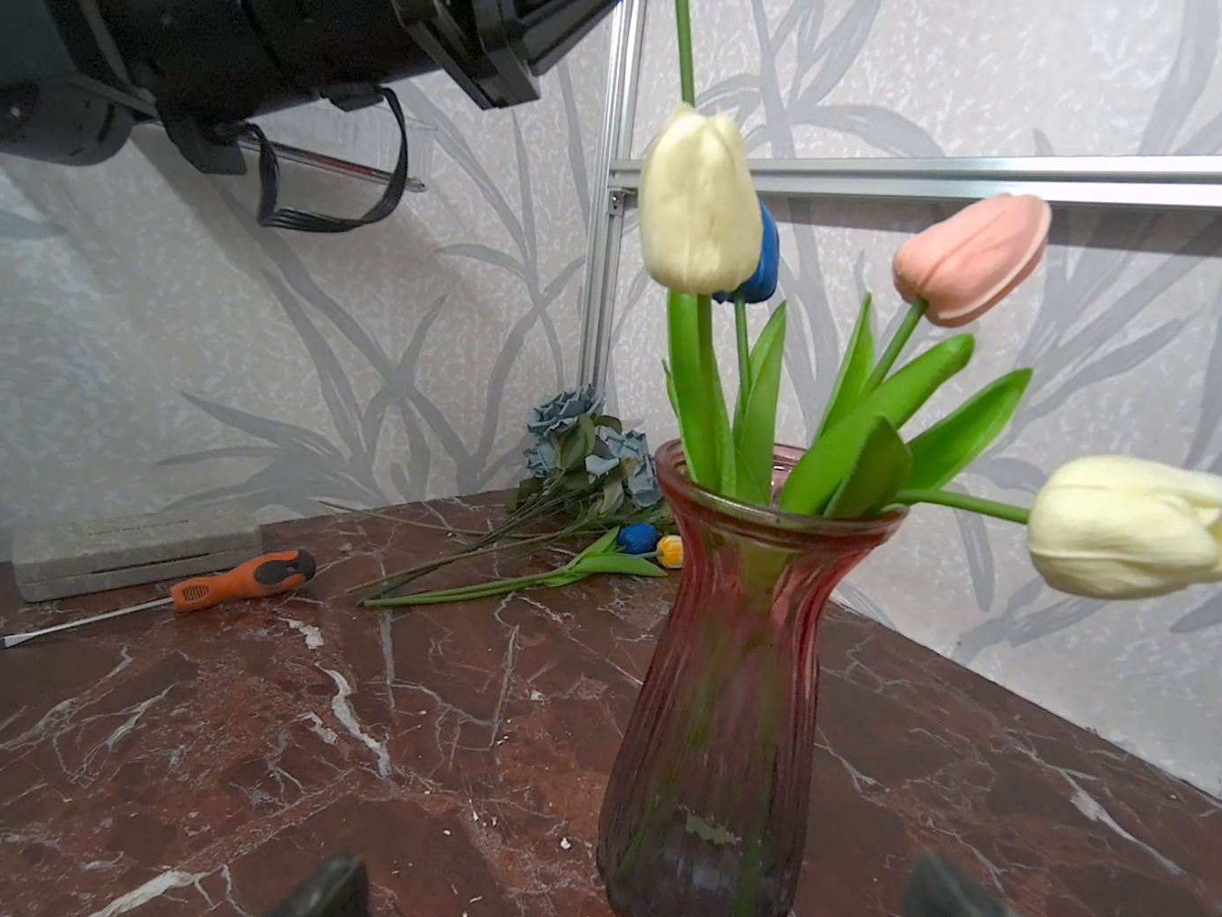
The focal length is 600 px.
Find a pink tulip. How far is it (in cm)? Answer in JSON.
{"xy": [963, 264], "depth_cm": 19.4}
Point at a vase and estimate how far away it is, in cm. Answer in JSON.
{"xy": [702, 820], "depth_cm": 25.5}
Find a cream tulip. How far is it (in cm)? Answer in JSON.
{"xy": [1123, 531], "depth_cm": 15.0}
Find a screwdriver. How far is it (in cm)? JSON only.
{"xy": [275, 572], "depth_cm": 50.2}
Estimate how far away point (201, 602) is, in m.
0.470
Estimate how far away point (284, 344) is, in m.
0.658
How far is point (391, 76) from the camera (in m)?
0.221
